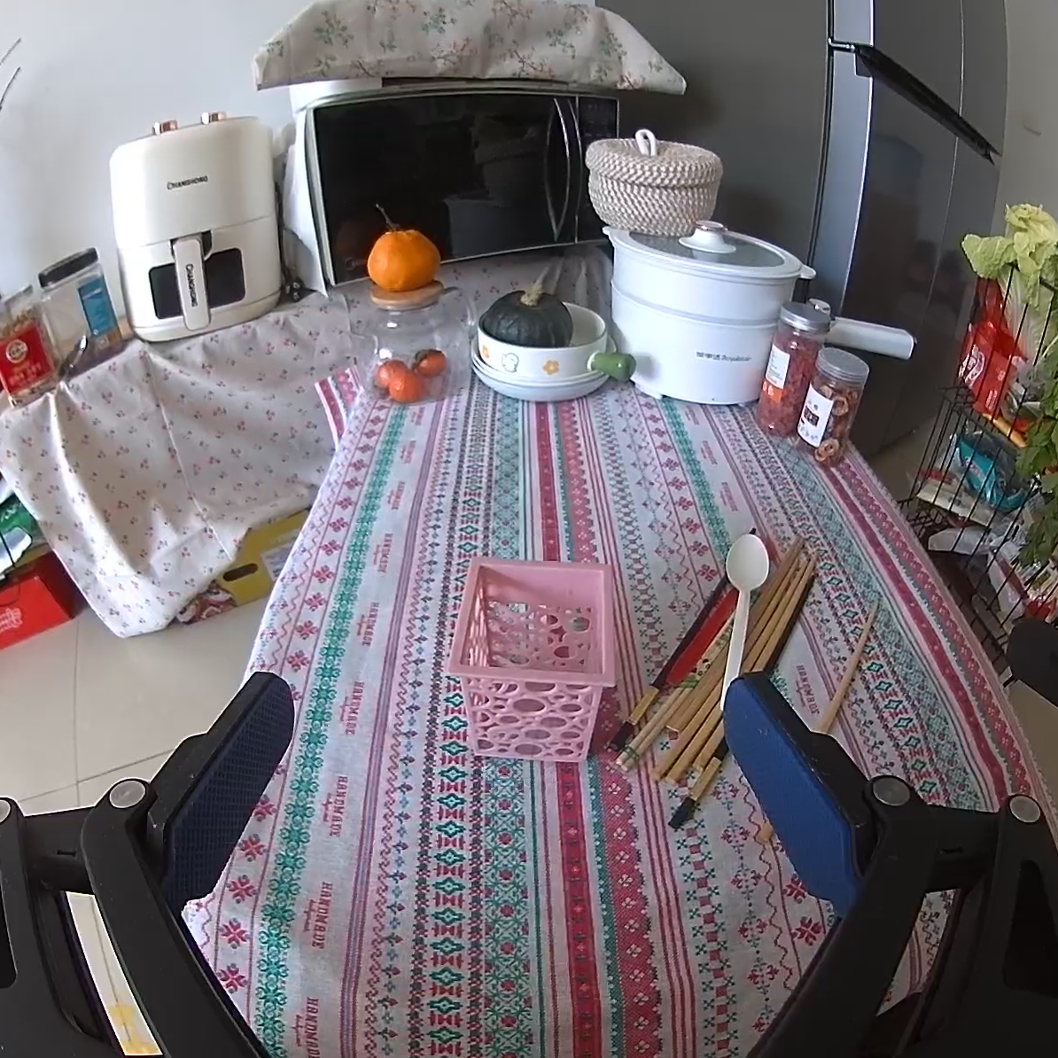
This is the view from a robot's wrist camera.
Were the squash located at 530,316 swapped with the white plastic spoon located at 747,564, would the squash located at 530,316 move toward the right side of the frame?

yes

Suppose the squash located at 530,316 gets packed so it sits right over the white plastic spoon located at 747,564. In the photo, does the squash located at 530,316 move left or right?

right

